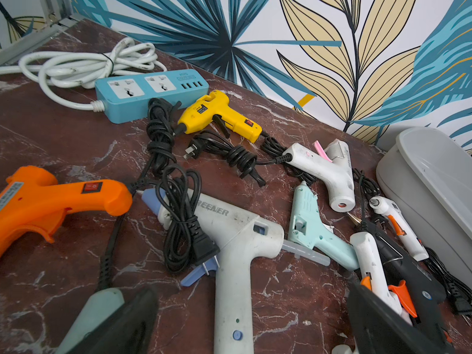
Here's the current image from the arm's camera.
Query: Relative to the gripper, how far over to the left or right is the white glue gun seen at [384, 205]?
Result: Right 231 millimeters
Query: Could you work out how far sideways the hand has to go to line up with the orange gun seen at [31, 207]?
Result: Left 181 millimeters
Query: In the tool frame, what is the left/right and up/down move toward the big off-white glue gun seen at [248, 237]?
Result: Left 5 millimeters and down 64 millimeters
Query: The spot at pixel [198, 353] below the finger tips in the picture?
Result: Yes
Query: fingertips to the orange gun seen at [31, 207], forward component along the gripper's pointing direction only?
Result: About 76 millimeters
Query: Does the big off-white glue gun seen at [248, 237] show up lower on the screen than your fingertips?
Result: No
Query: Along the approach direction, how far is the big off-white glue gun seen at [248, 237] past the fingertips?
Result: About 107 millimeters
